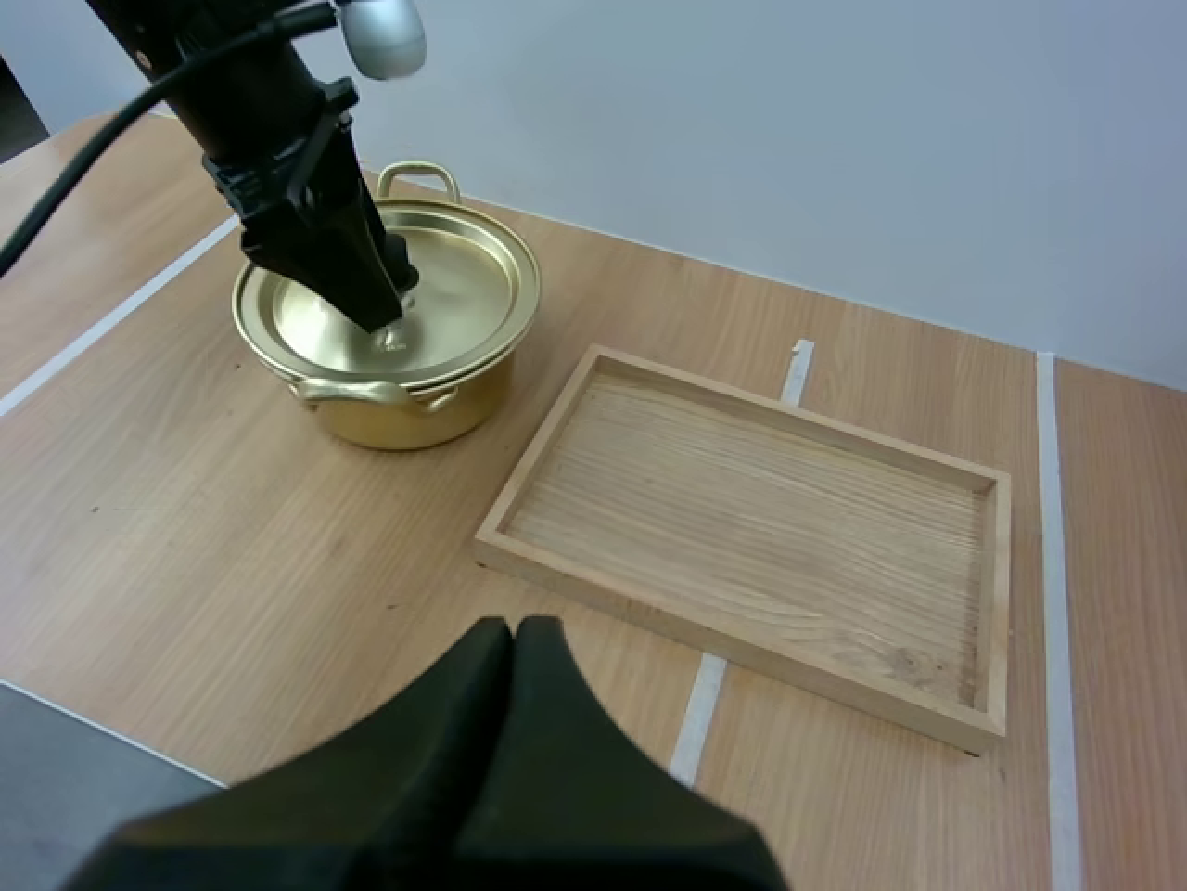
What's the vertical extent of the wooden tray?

Its top is 2.5 cm up.

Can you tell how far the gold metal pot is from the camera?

36.2 cm from the camera.

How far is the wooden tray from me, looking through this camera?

38.1 cm from the camera.

